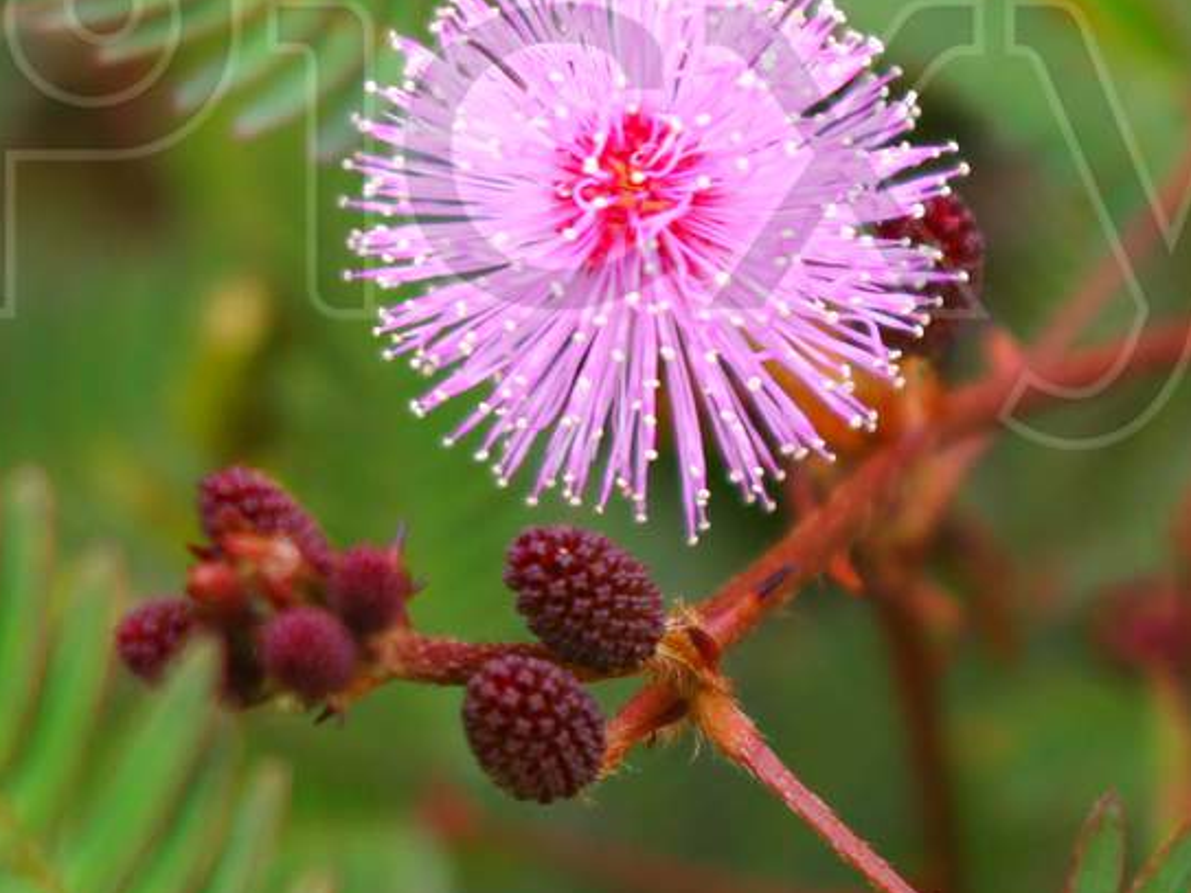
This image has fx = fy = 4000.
Question: Work out how far the hairy stem at pixel (x=863, y=854) is from the camera's viewpoint. In centimeters, please. No need to be exact. Tell me briefly.
Answer: Somewhere near 13 cm.

